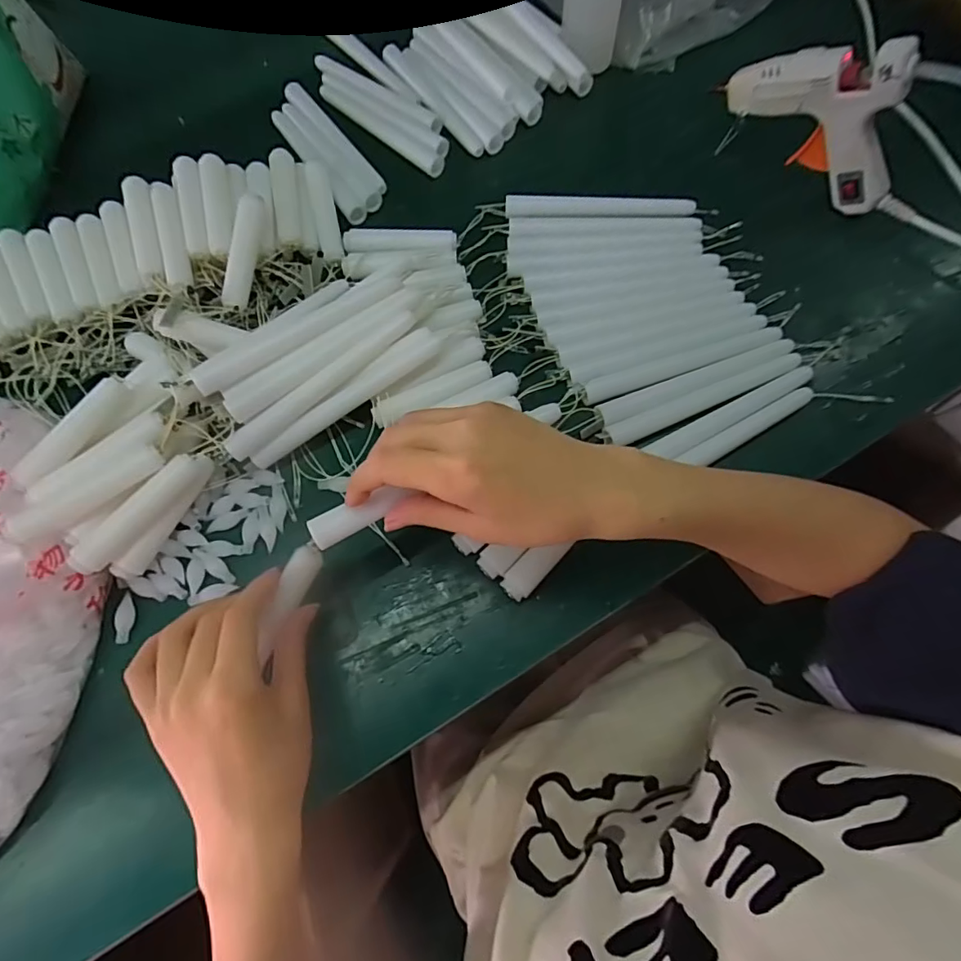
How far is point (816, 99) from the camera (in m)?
0.36
